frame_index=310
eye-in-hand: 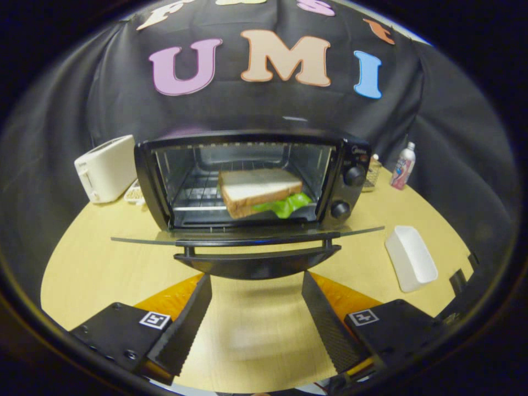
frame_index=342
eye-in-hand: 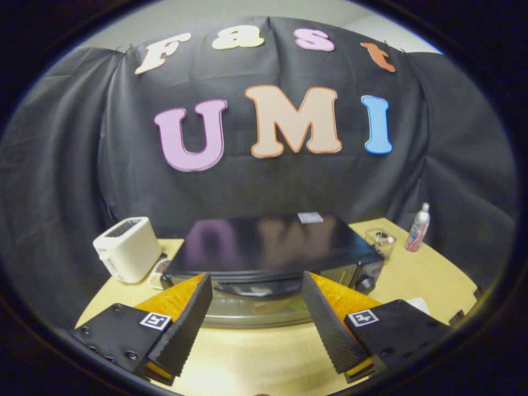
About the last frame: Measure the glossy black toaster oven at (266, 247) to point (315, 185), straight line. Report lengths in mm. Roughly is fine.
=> ~479 millimeters
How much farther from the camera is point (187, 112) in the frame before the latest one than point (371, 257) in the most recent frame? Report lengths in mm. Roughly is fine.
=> 352 millimeters
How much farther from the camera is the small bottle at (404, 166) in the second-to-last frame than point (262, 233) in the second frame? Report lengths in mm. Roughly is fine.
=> 148 millimeters
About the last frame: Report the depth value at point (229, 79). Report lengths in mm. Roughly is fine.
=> ~518 millimeters
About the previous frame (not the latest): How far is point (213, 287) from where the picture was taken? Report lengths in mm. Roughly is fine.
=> ~213 millimeters
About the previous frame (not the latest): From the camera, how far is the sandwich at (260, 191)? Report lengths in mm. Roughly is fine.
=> ~239 millimeters
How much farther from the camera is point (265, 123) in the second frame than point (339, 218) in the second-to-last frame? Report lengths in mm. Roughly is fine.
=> 297 millimeters
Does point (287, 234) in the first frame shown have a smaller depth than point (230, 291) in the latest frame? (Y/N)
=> N
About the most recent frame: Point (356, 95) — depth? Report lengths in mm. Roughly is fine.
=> ~568 millimeters
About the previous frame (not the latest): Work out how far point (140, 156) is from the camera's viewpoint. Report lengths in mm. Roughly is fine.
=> ~184 millimeters
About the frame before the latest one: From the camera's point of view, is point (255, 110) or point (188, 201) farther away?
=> Point (255, 110)
